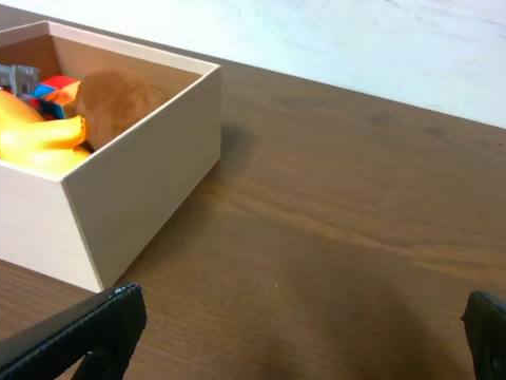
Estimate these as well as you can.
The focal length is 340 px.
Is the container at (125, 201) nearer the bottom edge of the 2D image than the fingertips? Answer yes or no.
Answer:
no
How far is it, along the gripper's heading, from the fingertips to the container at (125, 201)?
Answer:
132 mm
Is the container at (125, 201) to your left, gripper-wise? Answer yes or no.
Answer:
yes
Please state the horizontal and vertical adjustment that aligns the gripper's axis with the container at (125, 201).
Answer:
left 119 mm / down 32 mm
